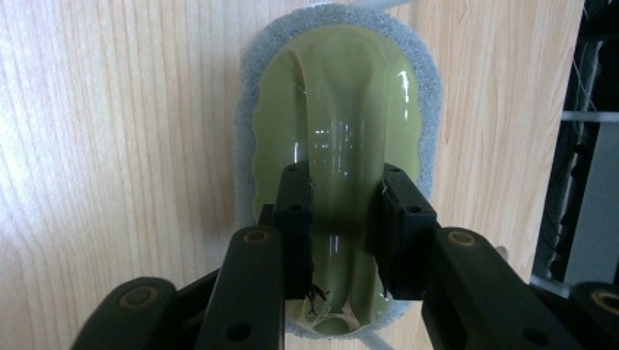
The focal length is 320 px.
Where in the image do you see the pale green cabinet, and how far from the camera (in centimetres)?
No pale green cabinet in view, so I can't say.

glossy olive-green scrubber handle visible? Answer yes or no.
Yes.

